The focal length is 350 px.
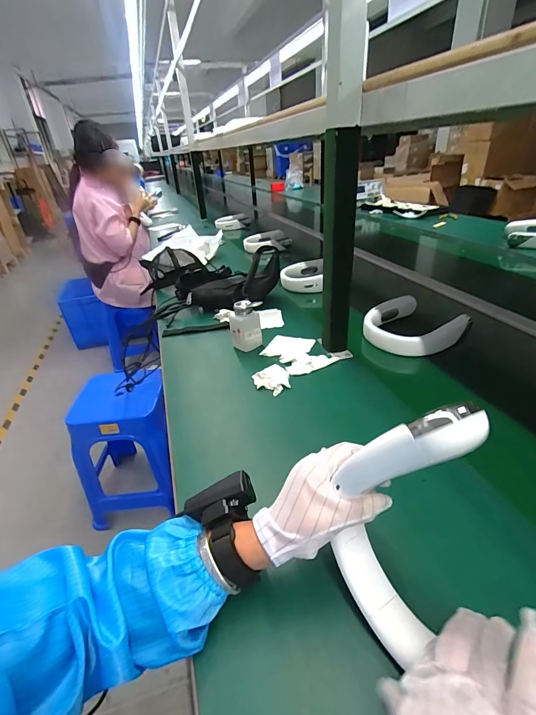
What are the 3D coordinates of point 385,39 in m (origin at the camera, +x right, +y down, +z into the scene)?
(0.586, -1.581, 1.838)

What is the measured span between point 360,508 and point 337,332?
486 millimetres

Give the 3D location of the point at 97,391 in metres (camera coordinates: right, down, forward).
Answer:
(-0.591, 0.119, 1.202)

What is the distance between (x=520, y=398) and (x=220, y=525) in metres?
1.427

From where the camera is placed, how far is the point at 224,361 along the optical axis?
733 millimetres

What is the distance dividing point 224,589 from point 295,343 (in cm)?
55.1

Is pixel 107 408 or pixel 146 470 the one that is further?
pixel 146 470

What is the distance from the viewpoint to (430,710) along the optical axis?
20.7 centimetres

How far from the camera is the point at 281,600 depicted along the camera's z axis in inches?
13.69

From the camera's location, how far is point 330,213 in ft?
2.114

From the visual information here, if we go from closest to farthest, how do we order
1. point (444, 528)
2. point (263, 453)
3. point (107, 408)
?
point (444, 528) < point (263, 453) < point (107, 408)

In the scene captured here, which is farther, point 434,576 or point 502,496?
point 502,496

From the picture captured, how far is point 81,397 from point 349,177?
1.042 metres

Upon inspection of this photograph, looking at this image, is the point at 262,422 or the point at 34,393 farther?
the point at 34,393

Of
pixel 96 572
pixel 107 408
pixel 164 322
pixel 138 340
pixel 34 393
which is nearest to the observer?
pixel 96 572

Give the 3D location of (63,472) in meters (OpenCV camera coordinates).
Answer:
(-0.973, 0.549, 1.631)

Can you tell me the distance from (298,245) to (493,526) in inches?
55.90

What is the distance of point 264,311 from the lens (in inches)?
37.96

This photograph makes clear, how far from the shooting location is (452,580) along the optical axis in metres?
0.354

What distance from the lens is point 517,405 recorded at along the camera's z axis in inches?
53.18

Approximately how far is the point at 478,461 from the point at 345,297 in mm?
386

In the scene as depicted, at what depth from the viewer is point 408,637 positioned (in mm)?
290

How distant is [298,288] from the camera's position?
1.113 meters
